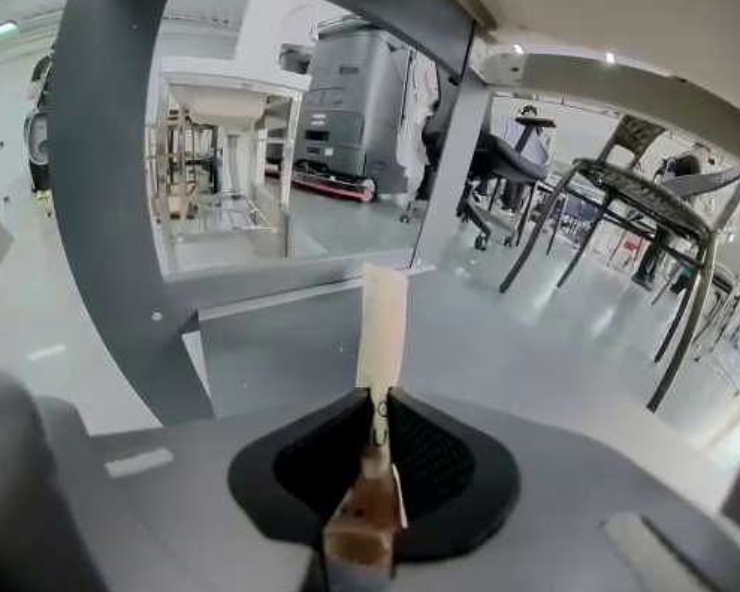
In this picture, how far from the camera is the shelf at pixel <286, 328> in mm? -> The depth is 170 mm.
what is distance of point <314, 210> to the camera
(in mm) -> Maybe 928 mm.
At what distance from the camera does point <186, 238> appear in mm? -> The depth is 638 mm.
What's the distance to point <513, 129> from the camera position in mm? -> About 977 mm from the camera.
What's the distance from my viewpoint to point <399, 183> in mm? -> 1404 mm, roughly.
What's the depth to point <462, 148> in mm? -> Approximately 225 mm.
